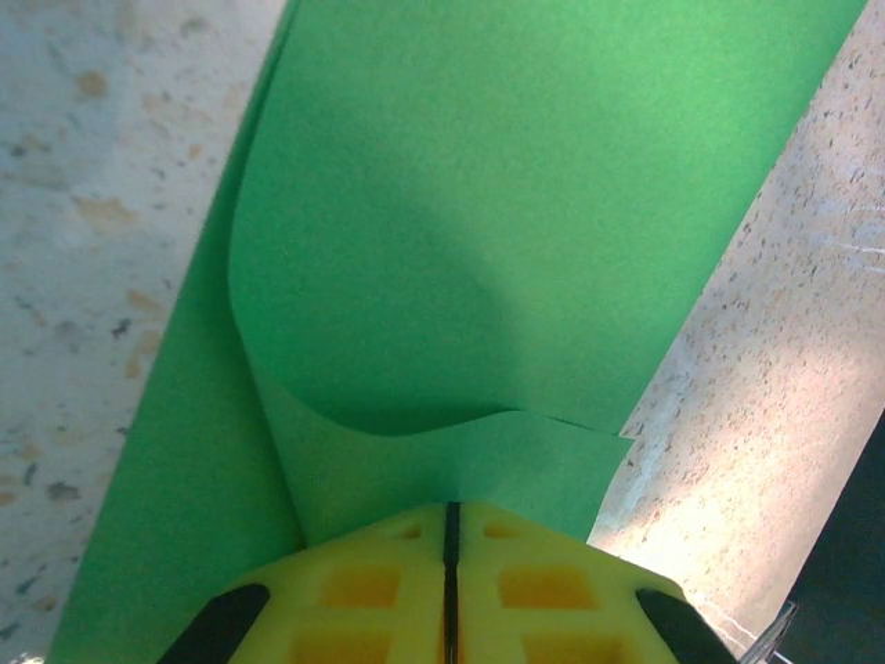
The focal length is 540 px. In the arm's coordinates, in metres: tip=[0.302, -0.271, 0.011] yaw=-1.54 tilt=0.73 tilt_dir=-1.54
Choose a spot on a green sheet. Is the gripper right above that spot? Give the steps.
Green sheet: pixel (480, 204)
Where the gripper would land: (443, 523)
Gap right in the picture: about 0.006 m
Gap up in the picture: about 0.055 m
Picture right, in the arm's axes = (cos(yaw), sin(yaw)) = (cos(-1.54), sin(-1.54)) = (0.031, -1.000)
Picture up, in the arm's axes = (-sin(yaw), cos(yaw)) = (1.000, 0.031)
Move = gap right * picture right + gap up * picture up = 0.006 * (0.031, -1.000) + 0.055 * (1.000, 0.031) = (0.055, -0.004) m
Goal = tip + move = (0.302, -0.271) + (0.055, -0.004) = (0.357, -0.275) m
Distance to move = sqrt(0.055^2 + (-0.004)^2) = 0.055 m
Lined up (within 0.02 m)? 0.055 >= 0.02, so no
